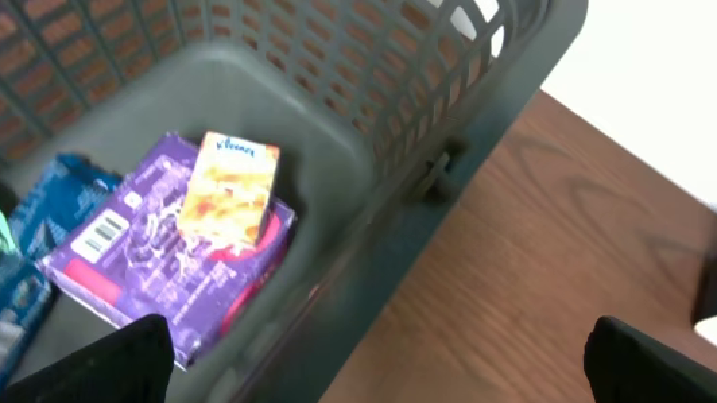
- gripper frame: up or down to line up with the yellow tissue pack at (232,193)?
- down
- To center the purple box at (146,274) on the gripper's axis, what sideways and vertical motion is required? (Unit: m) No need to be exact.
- left 0.15m, then down 0.11m
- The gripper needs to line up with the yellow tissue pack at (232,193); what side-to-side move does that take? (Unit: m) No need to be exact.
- left 0.10m
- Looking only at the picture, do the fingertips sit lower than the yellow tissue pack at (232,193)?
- yes
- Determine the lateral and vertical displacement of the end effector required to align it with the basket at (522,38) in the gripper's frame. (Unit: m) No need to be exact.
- right 0.07m, then up 0.05m
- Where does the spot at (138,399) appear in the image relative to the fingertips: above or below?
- below
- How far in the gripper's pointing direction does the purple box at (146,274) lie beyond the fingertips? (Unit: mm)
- approximately 162mm
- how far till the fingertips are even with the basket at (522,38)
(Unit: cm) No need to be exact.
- approximately 14cm
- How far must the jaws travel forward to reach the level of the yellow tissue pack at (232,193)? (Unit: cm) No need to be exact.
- approximately 20cm
